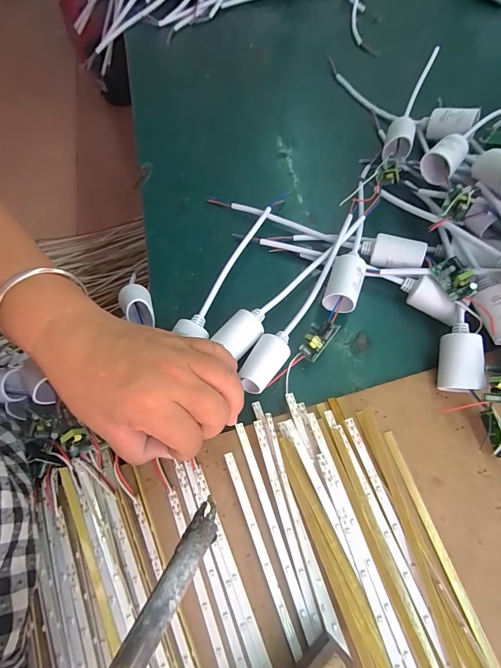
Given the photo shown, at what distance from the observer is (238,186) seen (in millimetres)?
362

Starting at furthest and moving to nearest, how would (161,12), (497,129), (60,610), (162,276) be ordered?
(161,12) → (497,129) → (162,276) → (60,610)

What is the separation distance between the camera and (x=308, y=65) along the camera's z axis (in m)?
0.457

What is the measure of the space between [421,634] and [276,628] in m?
0.087

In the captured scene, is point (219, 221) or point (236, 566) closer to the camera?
point (236, 566)

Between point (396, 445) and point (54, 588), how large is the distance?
0.251 meters

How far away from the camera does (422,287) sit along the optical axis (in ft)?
0.928

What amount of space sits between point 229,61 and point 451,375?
1.508 ft

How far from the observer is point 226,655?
18.9cm

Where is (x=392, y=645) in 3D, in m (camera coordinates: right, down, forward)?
(0.085, 0.186, 0.182)

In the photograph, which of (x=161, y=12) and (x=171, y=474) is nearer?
(x=171, y=474)

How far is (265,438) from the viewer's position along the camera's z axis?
23.8 cm

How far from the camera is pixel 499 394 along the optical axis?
0.763 feet

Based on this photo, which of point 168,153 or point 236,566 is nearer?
point 236,566

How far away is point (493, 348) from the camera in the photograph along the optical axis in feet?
0.911

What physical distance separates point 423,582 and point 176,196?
0.383 m

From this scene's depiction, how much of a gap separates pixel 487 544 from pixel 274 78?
52.2cm

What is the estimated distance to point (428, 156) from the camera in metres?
0.310

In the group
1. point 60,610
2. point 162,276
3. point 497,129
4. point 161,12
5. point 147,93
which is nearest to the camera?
point 60,610

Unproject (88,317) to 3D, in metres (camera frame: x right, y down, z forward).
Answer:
(-0.103, -0.008, 0.220)

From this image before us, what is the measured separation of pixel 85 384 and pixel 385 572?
21.8 cm

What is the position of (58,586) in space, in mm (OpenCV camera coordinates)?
(-124, 165, 206)

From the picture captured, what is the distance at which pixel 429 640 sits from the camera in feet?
0.603
